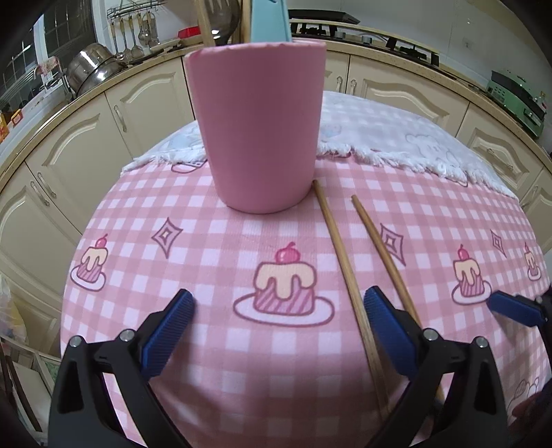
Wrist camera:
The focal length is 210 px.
Prompt: So how far away from us is the white fringed cloth at (396, 141) in this picture? In centimeters, please.
Response: Around 20.6 centimetres.

Prompt: please estimate depth for the pink cup at (257, 124)
In centimeters, please.
Response: Around 9.4 centimetres.

Prompt: how much farther is pixel (364, 251) compared to pixel (393, 302)
In centimeters, please.
Response: Around 2.1 centimetres.

Prompt: Need depth of pixel (416, 342) from the camera. In centimeters, please.
Response: Around 6.2 centimetres.

